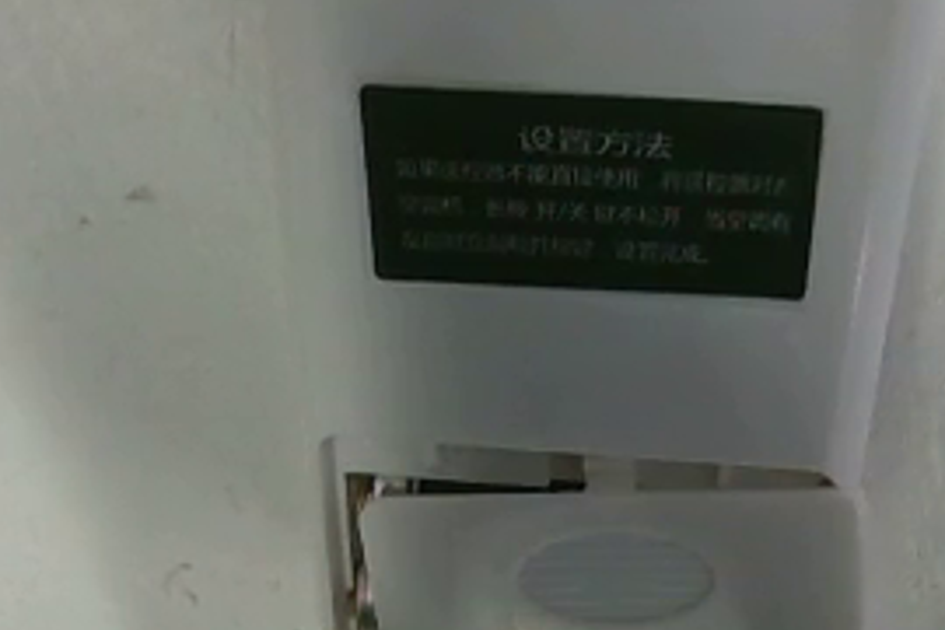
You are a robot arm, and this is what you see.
What size is the small dark label along its longest edge?
approximately 3.6cm
Planning a pinch grasp on the small dark label: how wide is it?
approximately 1.6cm
How far is the small dark label from me, looking through this camera?
approximately 11.3cm
